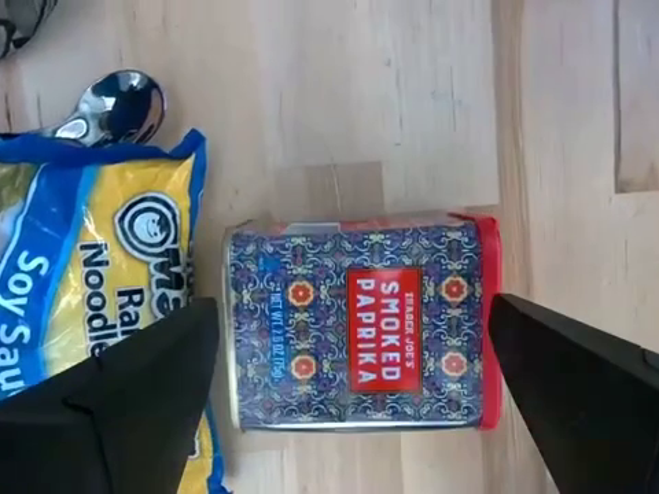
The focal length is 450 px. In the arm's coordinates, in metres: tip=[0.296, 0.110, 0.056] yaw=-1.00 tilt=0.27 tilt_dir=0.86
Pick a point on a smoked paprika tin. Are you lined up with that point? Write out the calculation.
Smoked paprika tin: at (357, 325)
Spot straight below the gripper: (364, 307)
Error right in the image ≈ -0.001 m
Error up in the image ≈ -0.005 m
Image right, in the arm's axes = (cos(yaw), sin(yaw)) = (cos(-1.00), sin(-1.00)) = (0.540, -0.841)
Image up, in the arm's axes = (-sin(yaw), cos(yaw)) = (0.841, 0.540)
Move = error right · image right + error up · image up = -0.001 · (0.540, -0.841) + (-0.005) · (0.841, 0.540) = (-0.005, -0.002) m
Goal = tip + move = (0.296, 0.110) + (-0.005, -0.002) = (0.291, 0.108) m
Length of the move = √((-0.005)² + (-0.002)²) = 0.005 m
Lined up (within 0.02 m)? 0.005 < 0.02, so yes
